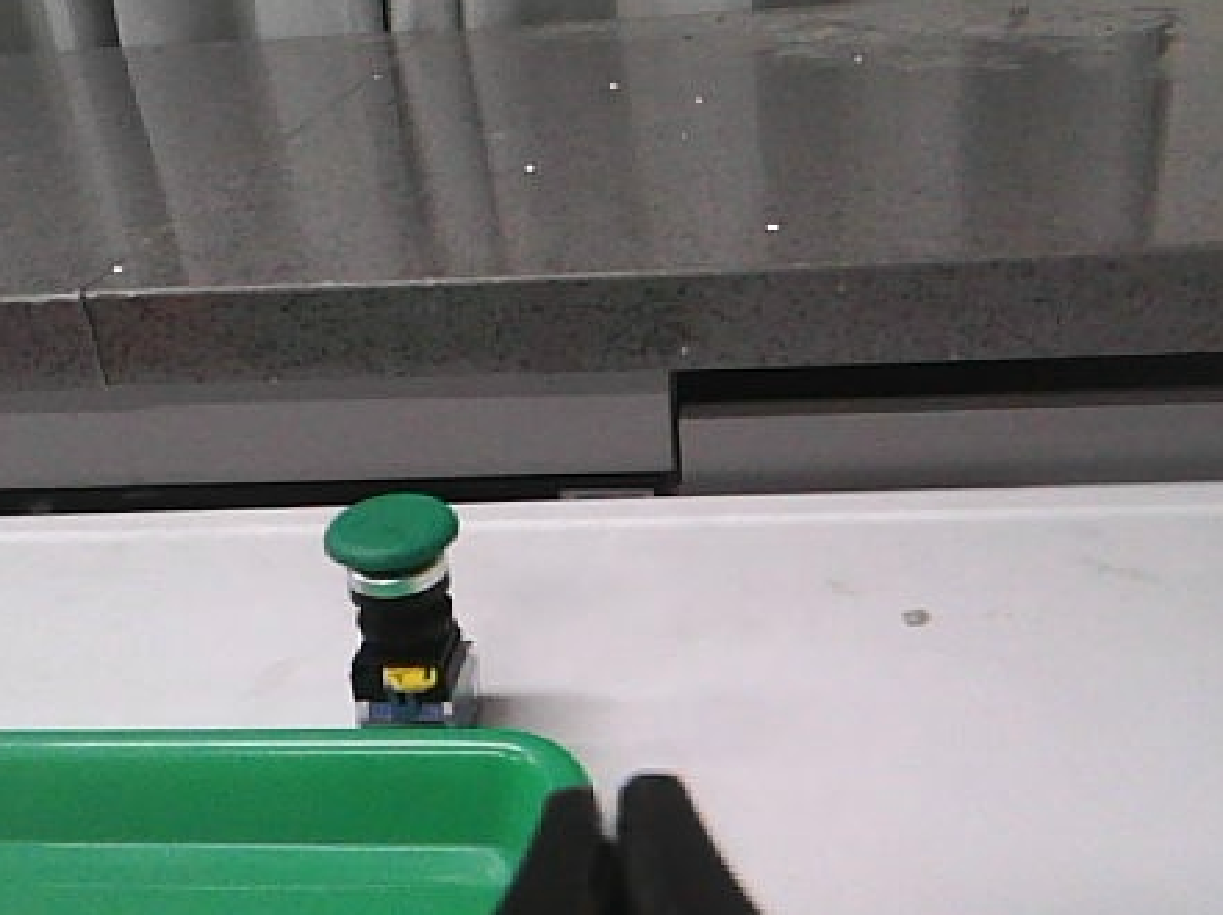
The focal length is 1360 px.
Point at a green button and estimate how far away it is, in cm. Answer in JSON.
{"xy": [392, 533], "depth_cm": 38.3}
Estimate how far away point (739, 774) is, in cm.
39.9
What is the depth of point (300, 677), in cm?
46.1
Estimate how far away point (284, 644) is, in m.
0.479
